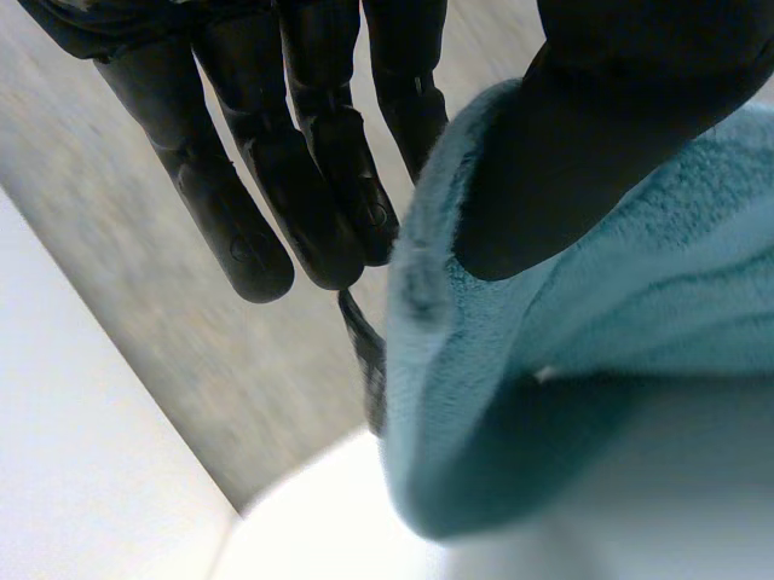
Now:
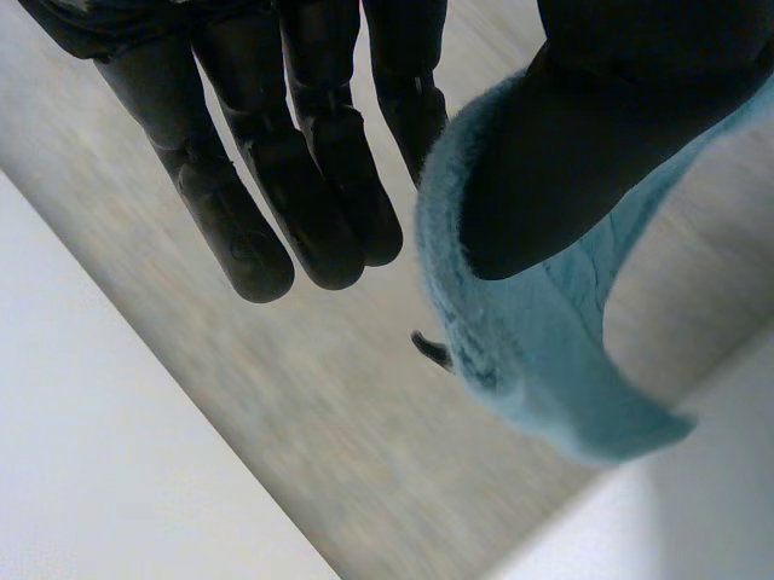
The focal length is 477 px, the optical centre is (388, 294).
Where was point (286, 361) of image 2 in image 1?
[153, 222]
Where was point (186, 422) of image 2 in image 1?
[34, 265]
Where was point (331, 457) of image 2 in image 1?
[188, 324]
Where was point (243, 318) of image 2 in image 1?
[112, 169]
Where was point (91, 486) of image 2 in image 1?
out of view
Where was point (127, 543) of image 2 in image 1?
out of view
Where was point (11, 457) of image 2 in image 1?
out of view
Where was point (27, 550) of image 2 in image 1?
out of view
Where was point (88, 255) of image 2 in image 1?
out of view
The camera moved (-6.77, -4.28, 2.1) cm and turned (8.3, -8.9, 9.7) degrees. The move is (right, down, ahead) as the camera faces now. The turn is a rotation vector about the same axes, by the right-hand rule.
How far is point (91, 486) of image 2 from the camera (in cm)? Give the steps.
Same point in image 1: out of view, so can't triangulate
Depth ≈ 53.8 cm
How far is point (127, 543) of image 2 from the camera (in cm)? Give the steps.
Same point in image 1: out of view, so can't triangulate
Depth ≈ 53.2 cm
